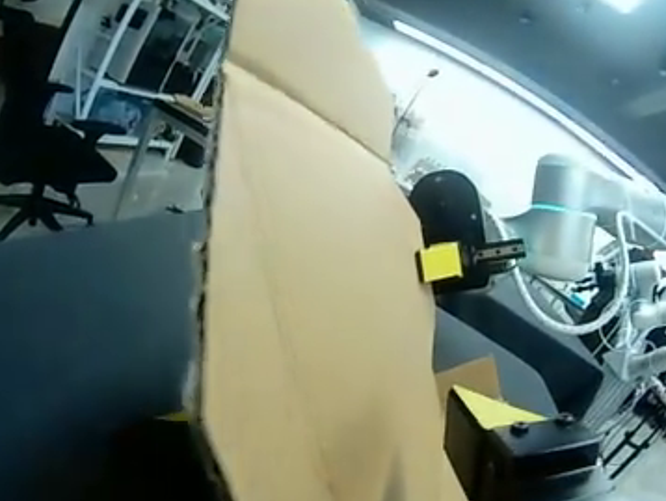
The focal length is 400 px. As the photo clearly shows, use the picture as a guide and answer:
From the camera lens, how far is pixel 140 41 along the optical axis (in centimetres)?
216.9

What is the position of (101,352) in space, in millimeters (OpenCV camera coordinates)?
(-172, 75, 247)

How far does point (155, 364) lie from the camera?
271 mm

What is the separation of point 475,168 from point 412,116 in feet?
3.346

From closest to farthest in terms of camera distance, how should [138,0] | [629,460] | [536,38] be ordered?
1. [629,460]
2. [138,0]
3. [536,38]

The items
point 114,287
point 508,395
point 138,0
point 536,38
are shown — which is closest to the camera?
point 114,287

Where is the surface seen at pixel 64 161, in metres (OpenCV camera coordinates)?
(-1.026, -0.340, 1.207)

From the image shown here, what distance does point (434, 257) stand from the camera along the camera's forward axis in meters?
0.255

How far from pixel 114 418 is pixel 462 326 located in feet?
2.194

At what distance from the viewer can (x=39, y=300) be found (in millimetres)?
248

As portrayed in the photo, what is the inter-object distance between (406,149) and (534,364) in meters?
3.915

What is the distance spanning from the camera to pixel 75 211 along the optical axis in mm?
1507

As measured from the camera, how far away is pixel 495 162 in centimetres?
447.3

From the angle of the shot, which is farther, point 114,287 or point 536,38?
point 536,38

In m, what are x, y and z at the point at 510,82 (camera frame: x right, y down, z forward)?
(2.102, -2.023, 4.043)

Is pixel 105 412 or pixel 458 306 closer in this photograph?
pixel 105 412

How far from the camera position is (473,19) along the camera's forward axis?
3849 mm

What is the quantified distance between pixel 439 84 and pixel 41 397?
5.059 metres

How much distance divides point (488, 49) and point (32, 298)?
4.836 m

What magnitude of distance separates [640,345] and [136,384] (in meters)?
2.205

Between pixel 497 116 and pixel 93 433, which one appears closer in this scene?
pixel 93 433

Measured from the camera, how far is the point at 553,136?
13.973 feet

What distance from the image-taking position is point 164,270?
0.393 meters
